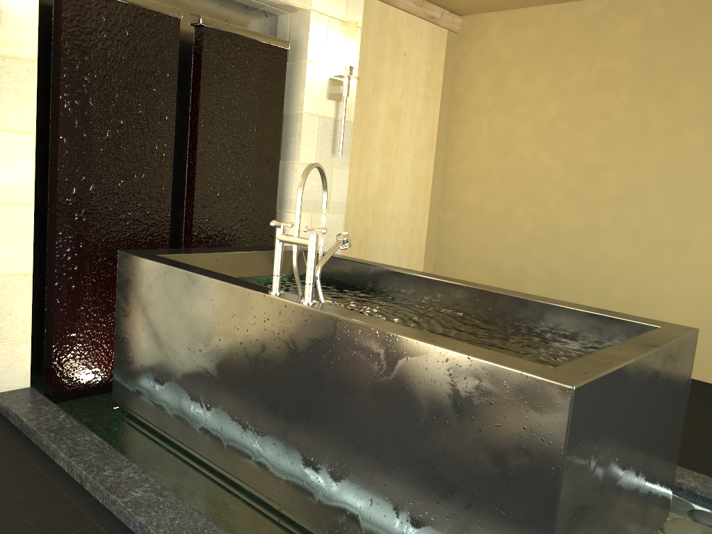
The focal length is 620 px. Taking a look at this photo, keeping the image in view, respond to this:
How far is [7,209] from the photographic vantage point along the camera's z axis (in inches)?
105

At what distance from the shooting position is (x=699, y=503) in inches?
96.1

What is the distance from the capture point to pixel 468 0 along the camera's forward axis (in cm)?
495

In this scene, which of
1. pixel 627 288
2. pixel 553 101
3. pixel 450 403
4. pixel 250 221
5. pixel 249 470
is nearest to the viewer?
pixel 450 403

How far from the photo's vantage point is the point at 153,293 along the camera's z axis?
2.59m

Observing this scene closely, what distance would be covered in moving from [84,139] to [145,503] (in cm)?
172

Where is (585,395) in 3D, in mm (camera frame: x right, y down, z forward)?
(536, 323, 1439)

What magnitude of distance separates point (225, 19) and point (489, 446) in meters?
3.05

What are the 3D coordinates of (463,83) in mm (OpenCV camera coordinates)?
(946, -1537, 5431)

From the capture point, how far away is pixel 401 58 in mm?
4916

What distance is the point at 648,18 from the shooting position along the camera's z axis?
4.39 meters

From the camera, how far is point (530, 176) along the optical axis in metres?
5.04

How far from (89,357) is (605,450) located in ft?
8.03

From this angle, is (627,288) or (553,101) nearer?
(627,288)

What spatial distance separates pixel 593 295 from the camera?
4720mm

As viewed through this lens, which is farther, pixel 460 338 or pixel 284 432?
pixel 460 338

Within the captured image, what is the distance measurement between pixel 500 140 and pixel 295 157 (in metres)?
2.12

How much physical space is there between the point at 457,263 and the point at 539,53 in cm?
187

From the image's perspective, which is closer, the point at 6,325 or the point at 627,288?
the point at 6,325

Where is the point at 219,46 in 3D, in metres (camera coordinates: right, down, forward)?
(-0.74, -1.14, 3.33)

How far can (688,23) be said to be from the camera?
13.8ft

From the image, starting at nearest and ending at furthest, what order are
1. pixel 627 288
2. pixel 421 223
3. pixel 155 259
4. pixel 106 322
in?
1. pixel 155 259
2. pixel 106 322
3. pixel 627 288
4. pixel 421 223

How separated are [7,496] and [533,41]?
4660 millimetres
